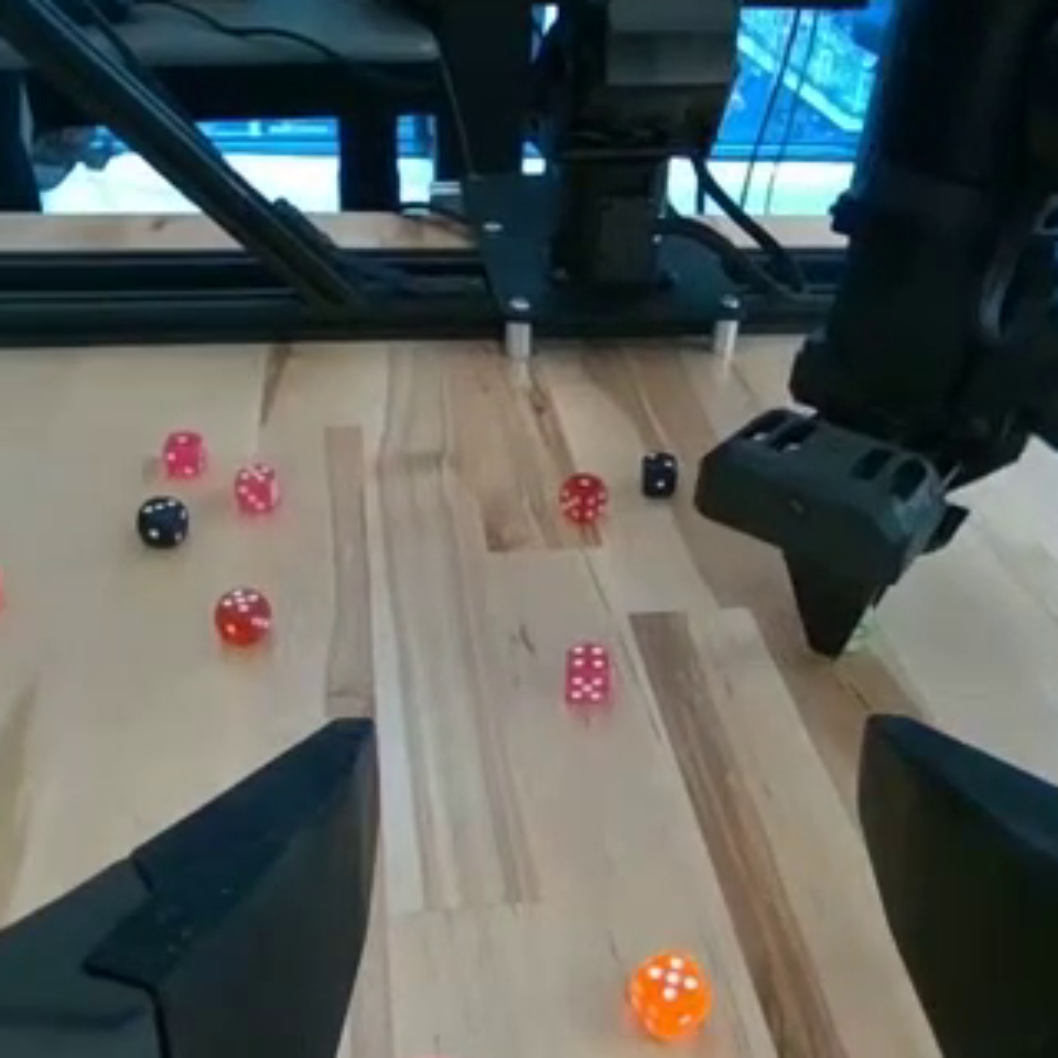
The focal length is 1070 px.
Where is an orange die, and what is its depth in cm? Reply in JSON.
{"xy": [669, 986], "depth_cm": 24.6}
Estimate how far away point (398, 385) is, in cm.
49.7
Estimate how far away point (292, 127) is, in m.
0.848
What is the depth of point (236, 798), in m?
0.084
